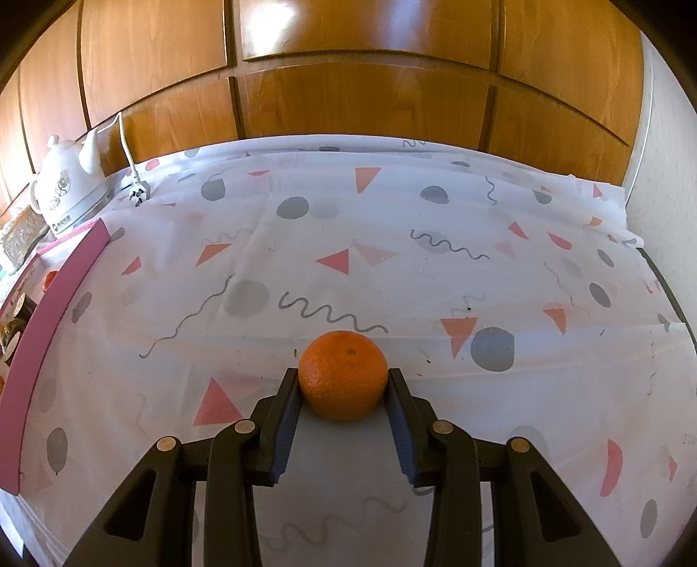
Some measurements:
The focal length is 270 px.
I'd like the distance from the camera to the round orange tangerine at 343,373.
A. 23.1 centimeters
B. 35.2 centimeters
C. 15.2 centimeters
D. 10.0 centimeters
D
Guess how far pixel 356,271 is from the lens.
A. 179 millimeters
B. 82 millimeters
A
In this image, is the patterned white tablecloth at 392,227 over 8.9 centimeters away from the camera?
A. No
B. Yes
B
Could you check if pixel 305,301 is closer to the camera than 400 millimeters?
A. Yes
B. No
A
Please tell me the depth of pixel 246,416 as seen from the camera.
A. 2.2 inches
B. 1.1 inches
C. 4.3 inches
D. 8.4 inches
C
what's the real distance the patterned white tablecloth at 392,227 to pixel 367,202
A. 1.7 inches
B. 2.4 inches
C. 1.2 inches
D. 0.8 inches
A
